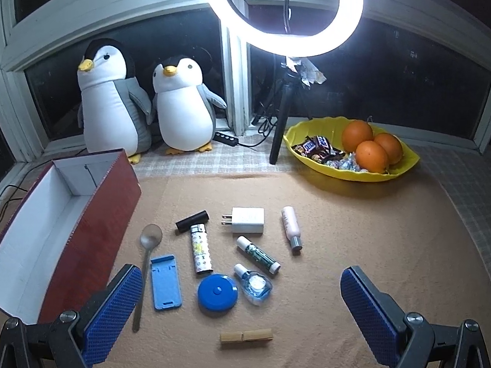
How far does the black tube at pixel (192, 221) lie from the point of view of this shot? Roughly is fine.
approx. 36 cm
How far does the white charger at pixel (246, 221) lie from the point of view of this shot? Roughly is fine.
approx. 34 cm
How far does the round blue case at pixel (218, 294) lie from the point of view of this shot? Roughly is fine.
approx. 27 cm
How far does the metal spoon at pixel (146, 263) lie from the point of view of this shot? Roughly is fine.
approx. 32 cm
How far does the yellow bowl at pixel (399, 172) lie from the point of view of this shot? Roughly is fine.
approx. 41 cm
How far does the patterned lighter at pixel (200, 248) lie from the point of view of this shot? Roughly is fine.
approx. 33 cm
